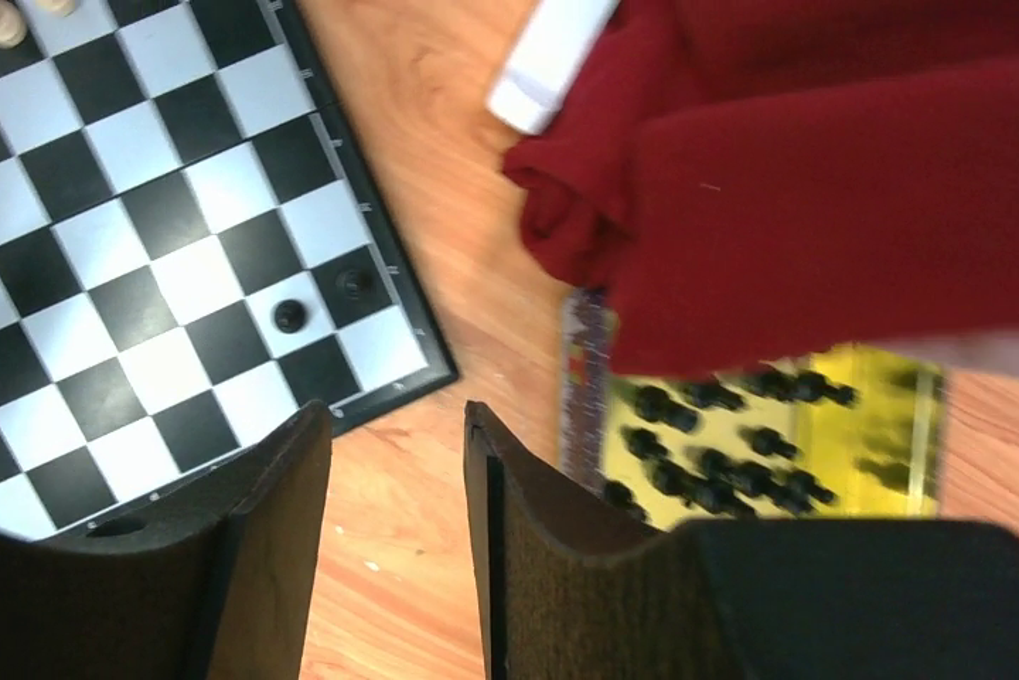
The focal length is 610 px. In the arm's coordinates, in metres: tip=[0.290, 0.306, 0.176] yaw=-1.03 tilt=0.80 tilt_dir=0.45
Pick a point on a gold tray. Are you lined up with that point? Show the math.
Gold tray: at (902, 411)
Where the gripper would land if lowered vertically: (379, 355)
Offset right in the picture: about 0.265 m
Offset up in the picture: about -0.029 m
Picture right, in the arm's axes = (cos(yaw), sin(yaw)) = (cos(-1.03), sin(-1.03)) = (0.515, -0.857)
Picture up, in the arm's axes = (-sin(yaw), cos(yaw)) = (0.857, 0.515)
Move = offset right * picture right + offset up * picture up = 0.265 * (0.515, -0.857) + (-0.029) * (0.857, 0.515) = (0.112, -0.242) m
New position = tip + move = (0.290, 0.306) + (0.112, -0.242) = (0.402, 0.064) m
Distance to move = sqrt(0.112^2 + (-0.242)^2) = 0.267 m
Lined up (within 0.02 m)? 0.267 >= 0.02, so no
